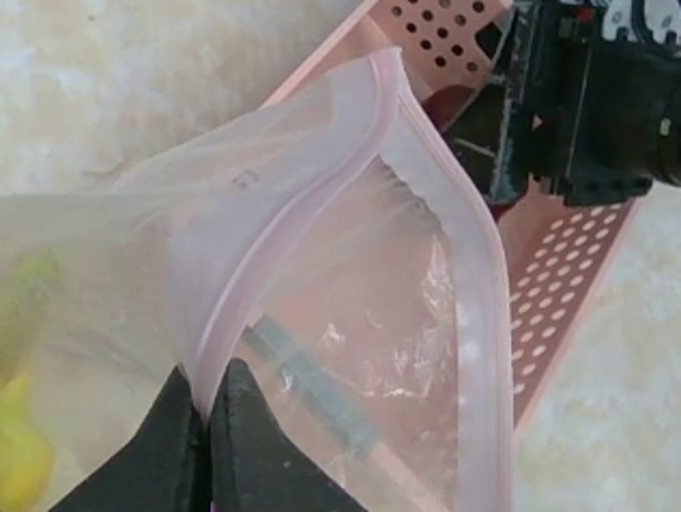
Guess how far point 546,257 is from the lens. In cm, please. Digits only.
60.6
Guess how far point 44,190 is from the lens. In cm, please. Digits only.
45.4
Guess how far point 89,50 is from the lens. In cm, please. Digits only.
49.3
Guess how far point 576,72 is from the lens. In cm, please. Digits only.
46.2
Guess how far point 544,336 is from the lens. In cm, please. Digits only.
53.7
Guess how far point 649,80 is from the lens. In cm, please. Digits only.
44.7
